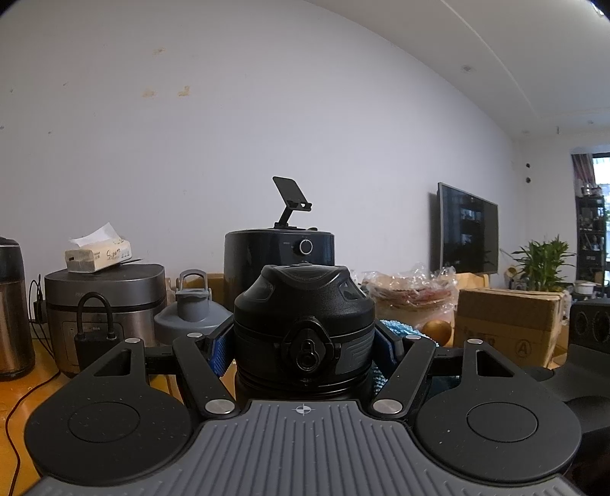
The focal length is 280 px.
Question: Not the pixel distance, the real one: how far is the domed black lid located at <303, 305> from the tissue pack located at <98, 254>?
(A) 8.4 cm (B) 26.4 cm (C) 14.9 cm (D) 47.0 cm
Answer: (D)

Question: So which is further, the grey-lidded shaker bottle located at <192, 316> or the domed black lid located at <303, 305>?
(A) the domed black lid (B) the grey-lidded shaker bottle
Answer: (B)

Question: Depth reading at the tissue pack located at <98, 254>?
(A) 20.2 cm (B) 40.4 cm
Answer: (B)

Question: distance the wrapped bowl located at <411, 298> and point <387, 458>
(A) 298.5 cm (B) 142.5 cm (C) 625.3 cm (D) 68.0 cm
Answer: (D)

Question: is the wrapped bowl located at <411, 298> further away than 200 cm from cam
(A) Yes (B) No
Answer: (B)

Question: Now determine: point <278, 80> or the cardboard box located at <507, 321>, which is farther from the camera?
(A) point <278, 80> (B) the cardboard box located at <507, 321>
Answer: (A)

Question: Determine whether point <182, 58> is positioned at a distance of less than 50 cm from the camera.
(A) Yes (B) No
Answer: (B)

